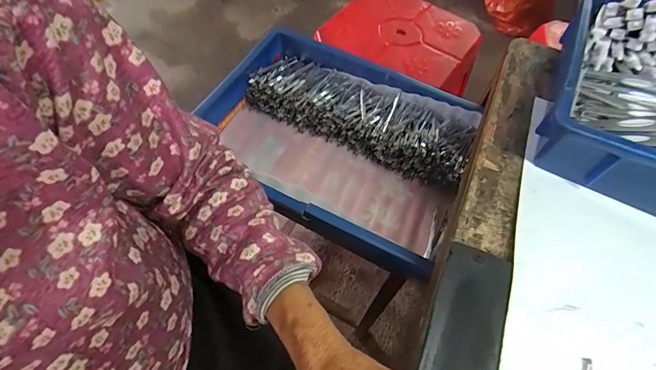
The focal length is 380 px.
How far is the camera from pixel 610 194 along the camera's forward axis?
0.384 meters

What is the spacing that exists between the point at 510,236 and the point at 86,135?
0.345 metres

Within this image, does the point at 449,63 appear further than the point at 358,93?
Yes

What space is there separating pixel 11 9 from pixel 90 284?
140mm

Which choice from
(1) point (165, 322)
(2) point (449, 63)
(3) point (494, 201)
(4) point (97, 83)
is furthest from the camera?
(2) point (449, 63)

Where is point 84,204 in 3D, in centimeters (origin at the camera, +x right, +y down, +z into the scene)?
(-13.8, 1.1, 21.7)

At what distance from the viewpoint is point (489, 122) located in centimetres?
43.6

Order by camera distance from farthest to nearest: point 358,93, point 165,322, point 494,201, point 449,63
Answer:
point 449,63 > point 358,93 > point 494,201 > point 165,322

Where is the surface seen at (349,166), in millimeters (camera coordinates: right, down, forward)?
(34, -29, 602)

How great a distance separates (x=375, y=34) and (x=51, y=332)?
78.7 cm

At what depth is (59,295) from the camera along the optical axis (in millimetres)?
201

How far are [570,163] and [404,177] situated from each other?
0.246 m

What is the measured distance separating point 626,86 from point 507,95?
0.113 m

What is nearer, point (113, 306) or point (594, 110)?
point (113, 306)

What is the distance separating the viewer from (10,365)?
0.187 m

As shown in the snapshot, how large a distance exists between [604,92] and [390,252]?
10.94 inches

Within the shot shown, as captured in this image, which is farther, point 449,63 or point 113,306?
point 449,63

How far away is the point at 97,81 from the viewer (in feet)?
0.677

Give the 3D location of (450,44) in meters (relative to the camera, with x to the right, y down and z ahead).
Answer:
(0.256, -0.294, 0.799)

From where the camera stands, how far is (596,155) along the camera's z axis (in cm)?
34.9

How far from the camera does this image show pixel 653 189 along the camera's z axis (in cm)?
35.9

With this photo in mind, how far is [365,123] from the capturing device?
0.584 m

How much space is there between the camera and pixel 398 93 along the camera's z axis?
63.6 cm
